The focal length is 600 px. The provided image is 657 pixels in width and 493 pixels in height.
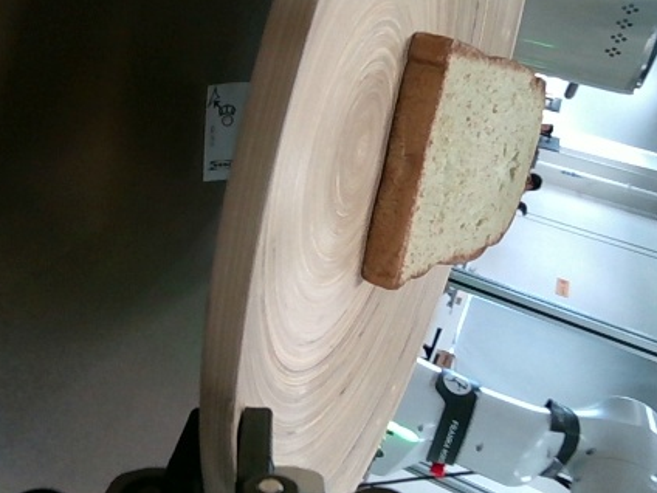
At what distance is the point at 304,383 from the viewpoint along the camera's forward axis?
227 mm

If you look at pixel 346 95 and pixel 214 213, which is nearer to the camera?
pixel 346 95

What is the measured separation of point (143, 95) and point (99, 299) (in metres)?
0.060

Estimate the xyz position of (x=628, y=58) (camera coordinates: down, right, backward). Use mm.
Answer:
(-169, 267, -557)

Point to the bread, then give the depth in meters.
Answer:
[464,180], 0.270 meters

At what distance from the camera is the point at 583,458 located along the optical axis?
808mm

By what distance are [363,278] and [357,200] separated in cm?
4.3

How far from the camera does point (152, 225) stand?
0.599 feet

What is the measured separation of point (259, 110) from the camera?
0.109 meters

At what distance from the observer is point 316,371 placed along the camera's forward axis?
0.779ft

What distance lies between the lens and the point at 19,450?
0.158 meters

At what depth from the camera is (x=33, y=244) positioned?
13.6 cm

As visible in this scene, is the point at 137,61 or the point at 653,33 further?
the point at 653,33

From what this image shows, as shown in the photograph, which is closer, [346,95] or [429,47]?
[346,95]

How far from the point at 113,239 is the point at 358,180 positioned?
0.096 metres

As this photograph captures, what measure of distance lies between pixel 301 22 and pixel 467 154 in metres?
0.168

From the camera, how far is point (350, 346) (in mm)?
268

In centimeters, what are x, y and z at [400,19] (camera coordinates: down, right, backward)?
(-8.0, 2.5, -21.1)
